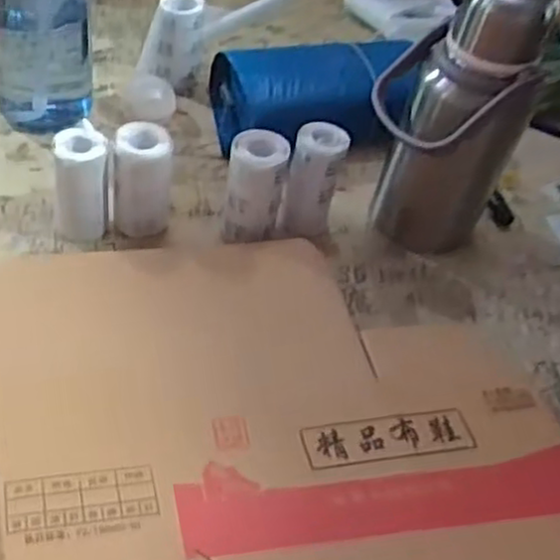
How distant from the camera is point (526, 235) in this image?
79.8 centimetres

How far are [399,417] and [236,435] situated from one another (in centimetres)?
12.8

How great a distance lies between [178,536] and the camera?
18.64 inches

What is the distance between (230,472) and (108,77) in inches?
23.86

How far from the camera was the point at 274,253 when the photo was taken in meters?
0.660

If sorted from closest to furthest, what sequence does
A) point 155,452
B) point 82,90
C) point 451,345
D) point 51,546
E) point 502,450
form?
1. point 51,546
2. point 155,452
3. point 502,450
4. point 451,345
5. point 82,90

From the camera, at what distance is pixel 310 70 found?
818 millimetres

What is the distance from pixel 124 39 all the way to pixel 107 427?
0.635 meters

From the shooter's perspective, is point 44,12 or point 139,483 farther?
point 44,12

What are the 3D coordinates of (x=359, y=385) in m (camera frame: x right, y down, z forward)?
(0.058, 0.084, 0.591)

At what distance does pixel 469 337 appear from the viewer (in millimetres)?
678

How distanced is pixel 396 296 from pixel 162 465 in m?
0.296

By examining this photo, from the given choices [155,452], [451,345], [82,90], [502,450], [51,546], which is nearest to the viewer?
[51,546]

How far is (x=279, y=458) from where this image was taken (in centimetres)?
53.1

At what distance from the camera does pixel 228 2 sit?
1.185 metres

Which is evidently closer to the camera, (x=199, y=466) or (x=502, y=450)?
(x=199, y=466)

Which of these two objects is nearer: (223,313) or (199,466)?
(199,466)

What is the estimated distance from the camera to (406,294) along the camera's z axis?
2.313 ft

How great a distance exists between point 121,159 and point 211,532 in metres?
0.326

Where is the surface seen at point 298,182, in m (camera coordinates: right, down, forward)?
(0.013, -0.090, 0.680)

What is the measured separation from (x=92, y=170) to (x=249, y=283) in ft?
0.560

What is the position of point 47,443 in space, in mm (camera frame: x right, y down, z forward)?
(-167, 118, 492)

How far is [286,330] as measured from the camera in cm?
61.0
